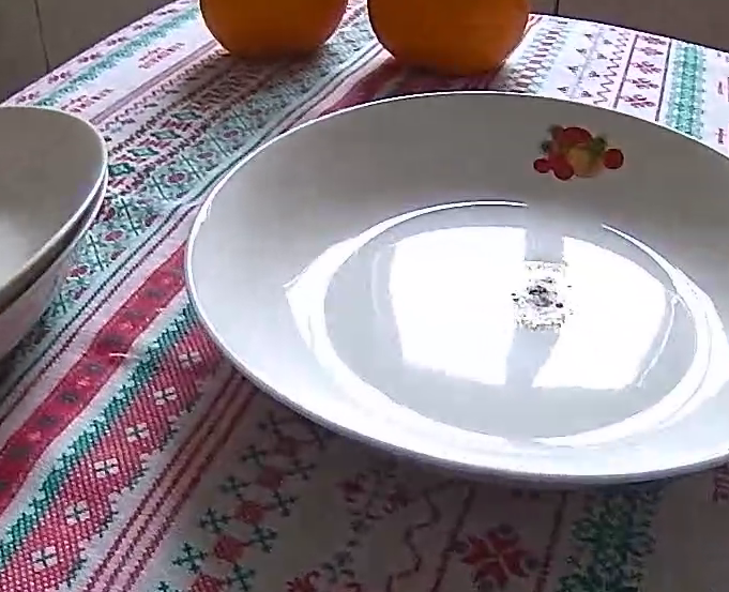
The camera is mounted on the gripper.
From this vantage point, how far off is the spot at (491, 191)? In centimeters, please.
27.9 cm, roughly.

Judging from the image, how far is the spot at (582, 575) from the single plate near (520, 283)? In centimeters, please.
About 10.5 cm, straight-line.

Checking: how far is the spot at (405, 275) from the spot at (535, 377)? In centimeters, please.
That's roughly 5.9 cm.

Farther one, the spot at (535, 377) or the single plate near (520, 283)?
Probably the single plate near (520, 283).

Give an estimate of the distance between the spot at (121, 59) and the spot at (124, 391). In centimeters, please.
28.2 cm

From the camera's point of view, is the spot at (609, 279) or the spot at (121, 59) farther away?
The spot at (121, 59) is further away.

